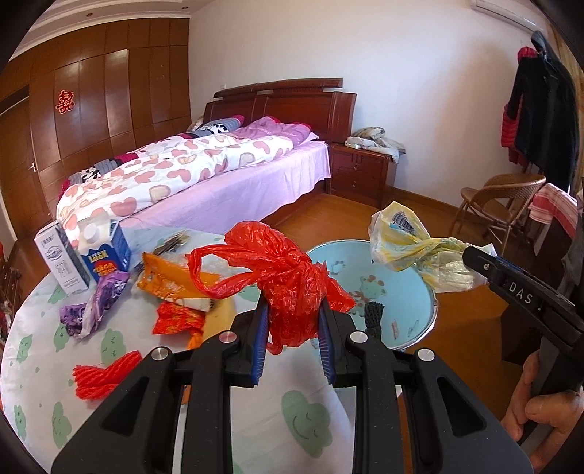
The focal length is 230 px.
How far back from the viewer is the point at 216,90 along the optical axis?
259.6 centimetres

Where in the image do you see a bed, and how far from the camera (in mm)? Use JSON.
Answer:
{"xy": [219, 171], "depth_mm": 1127}

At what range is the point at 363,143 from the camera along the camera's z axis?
162.9cm

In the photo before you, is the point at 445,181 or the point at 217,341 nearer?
the point at 217,341

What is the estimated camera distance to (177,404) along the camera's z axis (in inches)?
2.04

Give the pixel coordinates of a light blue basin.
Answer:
[402,270]

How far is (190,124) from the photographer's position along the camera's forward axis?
10.340ft

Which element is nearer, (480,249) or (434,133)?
(480,249)

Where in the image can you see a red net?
(99, 376)

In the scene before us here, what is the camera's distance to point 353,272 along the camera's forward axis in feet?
1.37

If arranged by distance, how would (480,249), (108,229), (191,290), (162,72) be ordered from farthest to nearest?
(162,72) > (108,229) > (191,290) > (480,249)

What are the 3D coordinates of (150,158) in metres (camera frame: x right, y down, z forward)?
(-0.933, -0.541, 1.203)

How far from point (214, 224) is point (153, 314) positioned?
87.6 cm

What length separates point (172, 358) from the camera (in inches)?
2.39

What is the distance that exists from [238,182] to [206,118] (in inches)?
84.59

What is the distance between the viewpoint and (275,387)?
0.17m

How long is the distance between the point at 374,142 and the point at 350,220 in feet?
2.24

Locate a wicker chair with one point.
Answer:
[500,204]

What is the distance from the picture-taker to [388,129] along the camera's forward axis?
1736 mm

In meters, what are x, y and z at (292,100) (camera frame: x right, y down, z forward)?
(0.005, -1.361, 1.904)

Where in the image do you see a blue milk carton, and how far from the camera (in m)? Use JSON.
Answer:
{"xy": [106, 252], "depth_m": 0.266}

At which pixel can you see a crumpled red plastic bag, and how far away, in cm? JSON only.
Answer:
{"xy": [288, 277], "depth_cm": 10.8}
